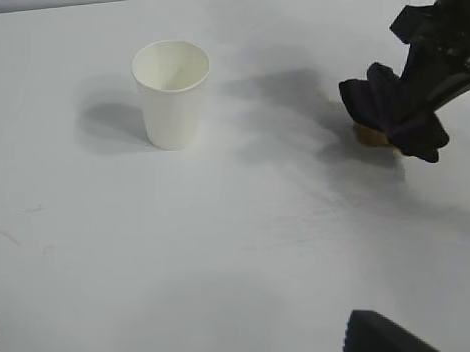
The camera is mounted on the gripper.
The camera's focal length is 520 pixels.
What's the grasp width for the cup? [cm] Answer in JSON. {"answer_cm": 5.7}
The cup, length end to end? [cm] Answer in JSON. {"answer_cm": 9.9}
